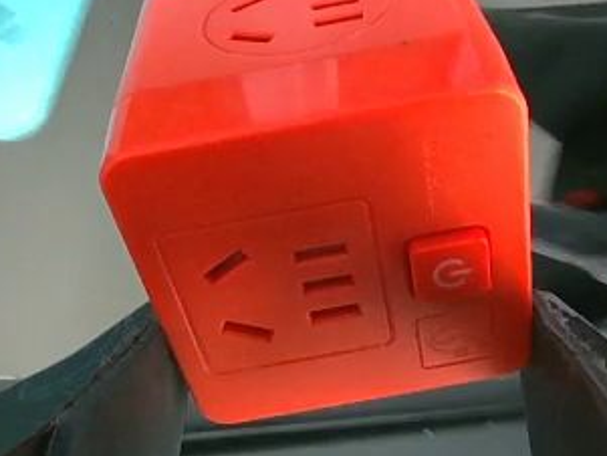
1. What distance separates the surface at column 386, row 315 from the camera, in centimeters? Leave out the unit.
12.4
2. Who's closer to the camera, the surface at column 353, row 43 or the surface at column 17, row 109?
surface at column 353, row 43
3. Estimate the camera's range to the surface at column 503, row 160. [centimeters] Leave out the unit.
10.7
